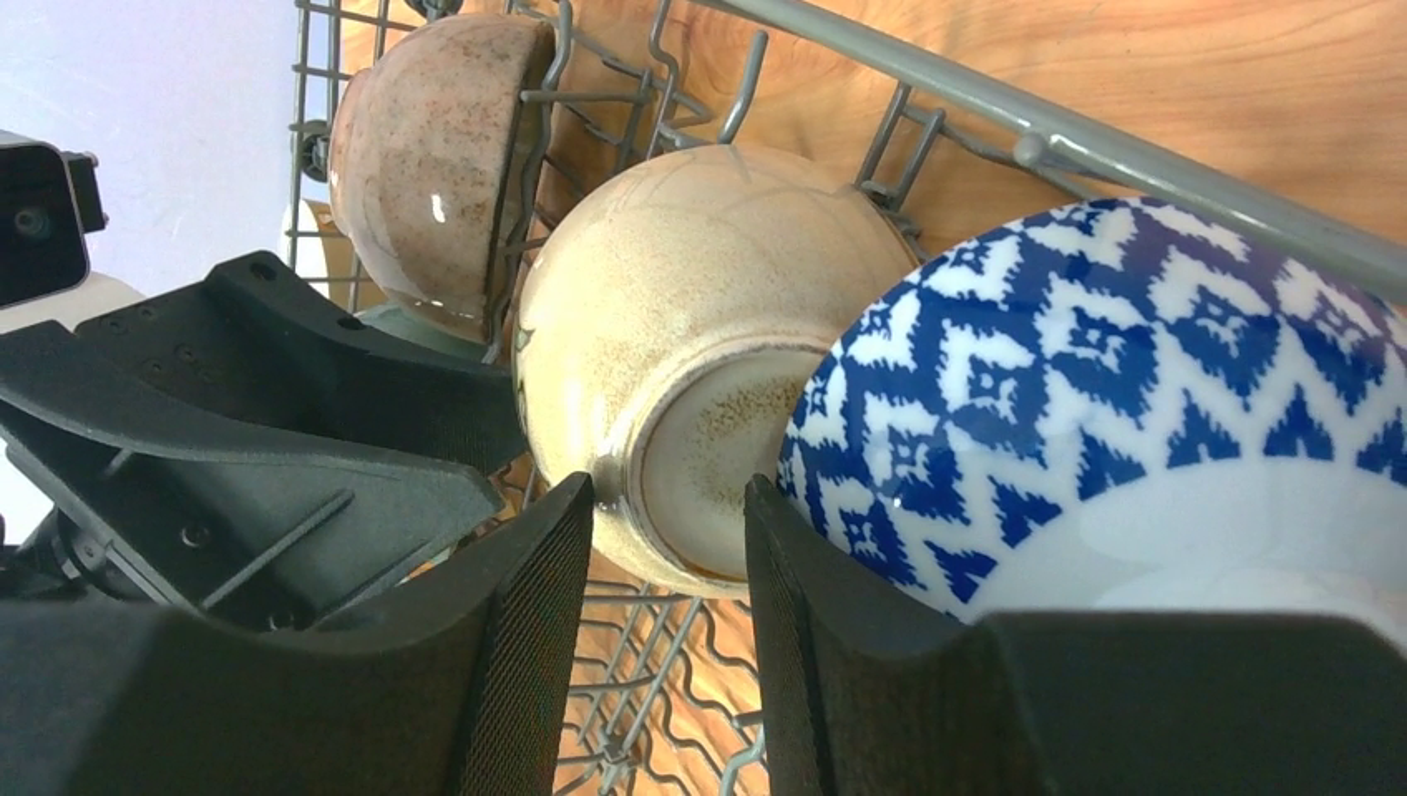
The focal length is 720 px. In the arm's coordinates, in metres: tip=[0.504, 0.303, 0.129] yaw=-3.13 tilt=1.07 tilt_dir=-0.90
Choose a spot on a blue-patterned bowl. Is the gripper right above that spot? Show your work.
Blue-patterned bowl: pixel (1097, 431)
Where the gripper would land: (668, 487)
Offset right in the image ≈ 0.078 m
Offset up in the image ≈ 0.019 m
Image right, in the arm's axes = (cos(yaw), sin(yaw)) = (cos(-3.13), sin(-3.13)) = (-1.000, -0.012)
Image up, in the arm's axes = (-sin(yaw), cos(yaw)) = (0.012, -1.000)
Move = offset right * image right + offset up * image up = 0.078 * (-1.000, -0.012) + 0.019 * (0.012, -1.000) = (-0.078, -0.020) m
Goal = tip + move = (0.504, 0.303) + (-0.078, -0.020) = (0.426, 0.283) m
Distance to move = sqrt((-0.078)^2 + (-0.020)^2) = 0.081 m
Lined up (within 0.02 m)? 0.081 >= 0.02, so no
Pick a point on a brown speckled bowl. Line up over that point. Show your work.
Brown speckled bowl: pixel (437, 131)
Where the gripper would land: (668, 487)
Offset right in the image ≈ -0.123 m
Offset up in the image ≈ 0.096 m
Image right, in the arm's axes = (cos(yaw), sin(yaw)) = (cos(-3.13), sin(-3.13)) = (-1.000, -0.012)
Image up, in the arm's axes = (-sin(yaw), cos(yaw)) = (0.012, -1.000)
Move = offset right * image right + offset up * image up = -0.123 * (-1.000, -0.012) + 0.096 * (0.012, -1.000) = (0.124, -0.095) m
Goal = tip + move = (0.504, 0.303) + (0.124, -0.095) = (0.628, 0.208) m
Distance to move = sqrt(0.124^2 + (-0.095)^2) = 0.156 m
Lined up before the move (within 0.02 m)? 0.156 >= 0.02, so no
